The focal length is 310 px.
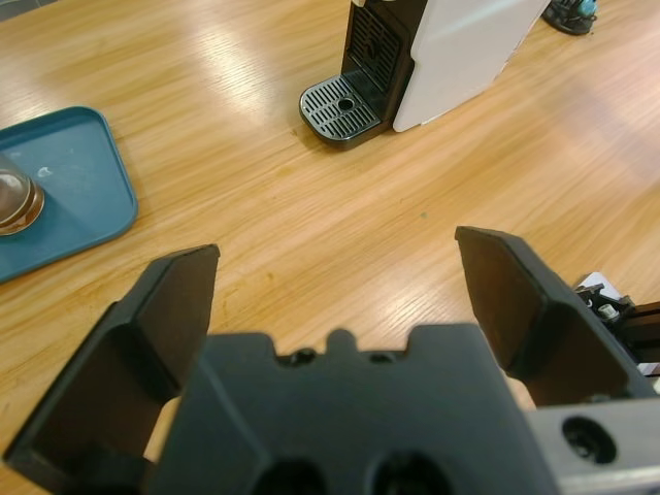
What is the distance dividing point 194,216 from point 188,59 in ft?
0.724

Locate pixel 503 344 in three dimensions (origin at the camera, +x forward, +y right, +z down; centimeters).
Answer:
(8.8, 4.8, 2.2)

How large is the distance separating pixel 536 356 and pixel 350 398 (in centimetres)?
6.0

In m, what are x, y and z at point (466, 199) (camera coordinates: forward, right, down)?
(0.374, 0.158, -0.083)

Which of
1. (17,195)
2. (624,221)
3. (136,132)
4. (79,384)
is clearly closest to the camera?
(79,384)

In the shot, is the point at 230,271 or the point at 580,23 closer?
the point at 230,271

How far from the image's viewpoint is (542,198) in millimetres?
389

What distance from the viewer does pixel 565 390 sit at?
2.83 inches

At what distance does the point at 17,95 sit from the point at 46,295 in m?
0.254

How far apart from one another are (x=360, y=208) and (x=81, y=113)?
0.327m

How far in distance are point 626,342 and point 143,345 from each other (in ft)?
1.262

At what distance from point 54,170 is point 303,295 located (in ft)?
0.959

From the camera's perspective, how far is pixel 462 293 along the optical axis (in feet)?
1.098

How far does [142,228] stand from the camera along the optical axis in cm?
31.1

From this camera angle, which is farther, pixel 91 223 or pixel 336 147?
pixel 336 147

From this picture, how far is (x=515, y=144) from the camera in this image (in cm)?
41.1

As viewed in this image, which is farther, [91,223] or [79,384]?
[91,223]

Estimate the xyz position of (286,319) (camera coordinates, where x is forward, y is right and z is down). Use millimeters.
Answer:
(302, -50, 51)

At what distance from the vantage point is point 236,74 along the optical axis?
0.386 m

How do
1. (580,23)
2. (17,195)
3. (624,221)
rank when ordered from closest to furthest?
(17,195) → (624,221) → (580,23)

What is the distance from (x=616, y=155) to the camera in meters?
0.430

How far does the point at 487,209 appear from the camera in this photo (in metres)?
0.373

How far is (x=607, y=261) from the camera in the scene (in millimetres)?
371
